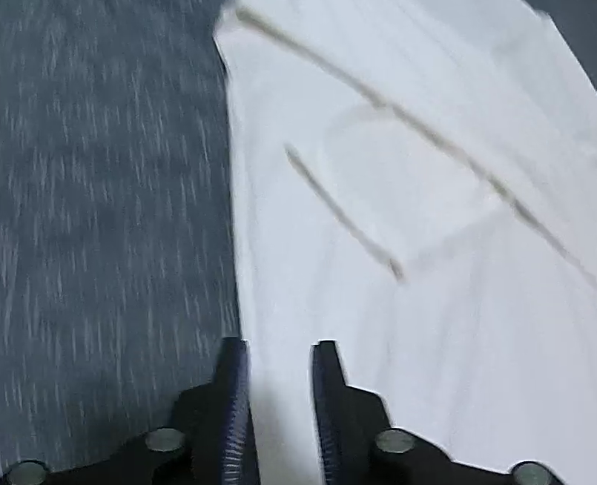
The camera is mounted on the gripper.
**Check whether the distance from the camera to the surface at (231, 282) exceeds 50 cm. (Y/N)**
N

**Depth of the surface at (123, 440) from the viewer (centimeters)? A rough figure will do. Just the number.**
17

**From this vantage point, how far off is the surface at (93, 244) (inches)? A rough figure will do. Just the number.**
8

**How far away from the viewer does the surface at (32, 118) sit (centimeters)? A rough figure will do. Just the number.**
20

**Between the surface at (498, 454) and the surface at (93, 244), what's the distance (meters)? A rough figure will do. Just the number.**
0.25

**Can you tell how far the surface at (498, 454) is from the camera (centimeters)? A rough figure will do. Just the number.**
23

